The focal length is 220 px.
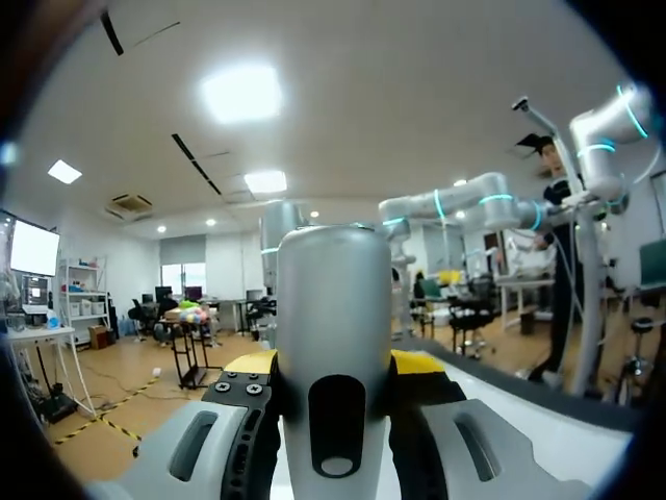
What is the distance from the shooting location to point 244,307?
449.7 centimetres

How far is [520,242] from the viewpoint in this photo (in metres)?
2.98

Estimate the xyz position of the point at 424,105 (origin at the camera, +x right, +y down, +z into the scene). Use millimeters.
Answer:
(877, -1556, 1740)

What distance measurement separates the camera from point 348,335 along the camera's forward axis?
0.239 feet

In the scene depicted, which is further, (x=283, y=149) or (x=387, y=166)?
(x=387, y=166)

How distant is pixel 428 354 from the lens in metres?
0.60

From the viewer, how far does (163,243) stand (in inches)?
168.82

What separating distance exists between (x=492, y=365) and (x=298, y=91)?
323.9 cm

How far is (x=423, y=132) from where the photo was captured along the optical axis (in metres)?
2.22

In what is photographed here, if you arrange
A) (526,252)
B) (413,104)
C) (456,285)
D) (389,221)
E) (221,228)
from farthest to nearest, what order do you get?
(221,228), (456,285), (526,252), (413,104), (389,221)

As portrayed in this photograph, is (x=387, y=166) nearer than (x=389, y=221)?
No

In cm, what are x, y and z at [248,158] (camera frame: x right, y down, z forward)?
(-115.0, -126.2, 244.8)

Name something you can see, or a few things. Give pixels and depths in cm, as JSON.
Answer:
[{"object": "probe", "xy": [333, 314], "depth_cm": 7.4}]

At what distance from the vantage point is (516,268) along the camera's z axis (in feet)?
9.03

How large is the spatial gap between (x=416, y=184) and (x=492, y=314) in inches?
101.90

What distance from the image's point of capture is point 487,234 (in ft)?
15.45

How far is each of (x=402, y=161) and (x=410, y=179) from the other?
0.65 m

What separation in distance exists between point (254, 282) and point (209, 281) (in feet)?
3.61
